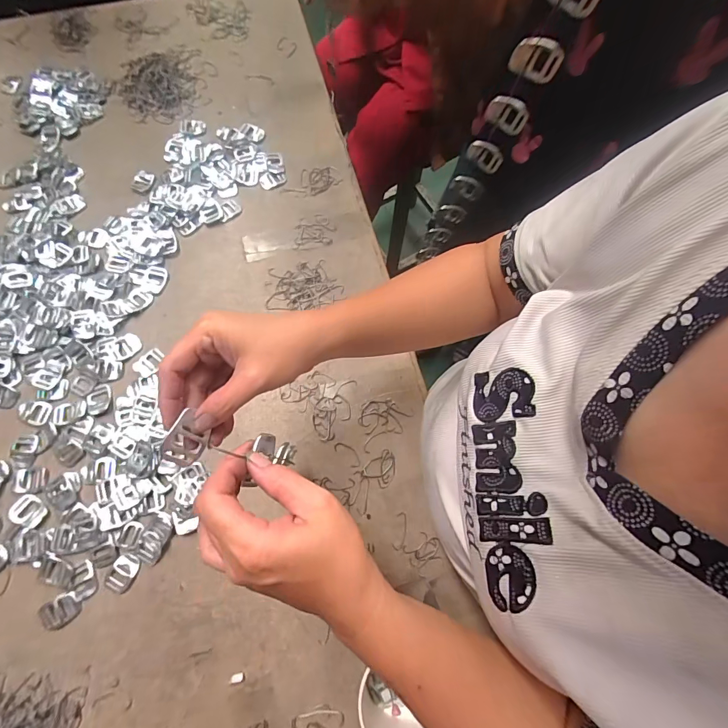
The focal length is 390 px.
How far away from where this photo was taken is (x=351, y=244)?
22.51 inches

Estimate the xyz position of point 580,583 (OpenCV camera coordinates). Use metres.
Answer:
(0.115, 0.117, 0.211)

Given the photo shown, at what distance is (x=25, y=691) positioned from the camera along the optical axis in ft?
1.333

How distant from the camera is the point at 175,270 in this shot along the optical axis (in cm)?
55.7

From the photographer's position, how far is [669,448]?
19.2 cm

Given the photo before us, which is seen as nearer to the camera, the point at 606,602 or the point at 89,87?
the point at 606,602

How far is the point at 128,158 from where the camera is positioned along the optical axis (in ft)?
2.012

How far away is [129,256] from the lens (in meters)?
0.554

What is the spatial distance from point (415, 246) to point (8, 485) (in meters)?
1.419

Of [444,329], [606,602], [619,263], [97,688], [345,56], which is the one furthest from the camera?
[345,56]

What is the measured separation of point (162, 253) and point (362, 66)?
57.3 cm

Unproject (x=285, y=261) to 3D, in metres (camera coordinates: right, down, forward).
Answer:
(-0.112, -0.146, 0.563)

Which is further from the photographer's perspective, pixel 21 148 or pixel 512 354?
pixel 21 148

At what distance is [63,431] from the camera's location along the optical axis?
1.578 feet

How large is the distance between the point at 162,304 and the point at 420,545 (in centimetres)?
45.4

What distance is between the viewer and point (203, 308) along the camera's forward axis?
1.759ft

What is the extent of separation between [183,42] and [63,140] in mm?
266

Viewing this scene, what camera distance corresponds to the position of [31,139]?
0.610 m

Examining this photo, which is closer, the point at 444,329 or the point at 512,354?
the point at 512,354

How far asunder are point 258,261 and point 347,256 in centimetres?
12.8

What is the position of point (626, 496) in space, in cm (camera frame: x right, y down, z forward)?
(13.2, 6.7, 19.9)

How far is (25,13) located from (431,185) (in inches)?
41.62

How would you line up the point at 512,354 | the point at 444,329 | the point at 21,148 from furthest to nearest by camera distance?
the point at 21,148, the point at 444,329, the point at 512,354
